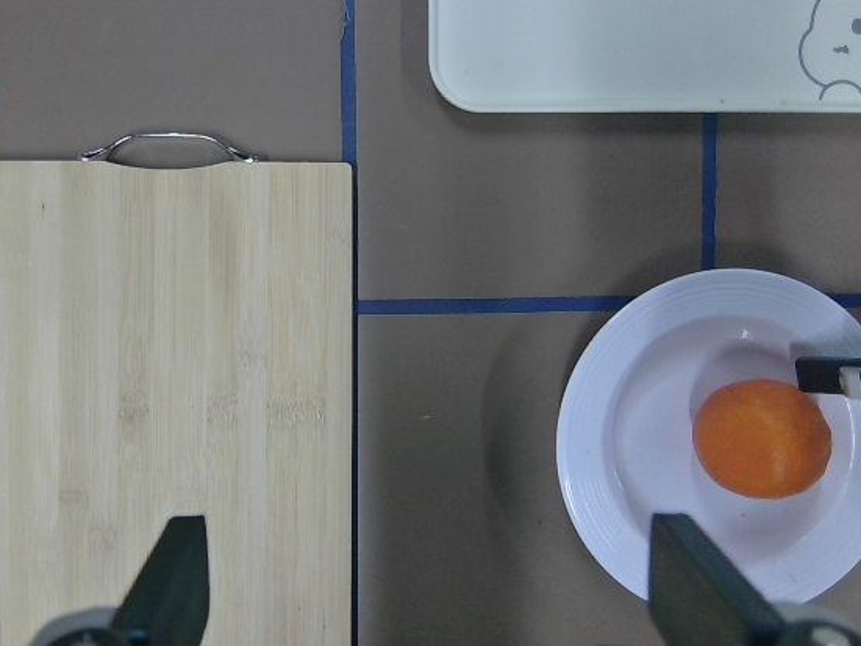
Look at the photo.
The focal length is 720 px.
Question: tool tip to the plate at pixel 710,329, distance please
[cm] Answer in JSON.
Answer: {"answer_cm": 37}

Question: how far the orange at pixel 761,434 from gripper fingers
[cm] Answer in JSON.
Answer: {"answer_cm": 34}

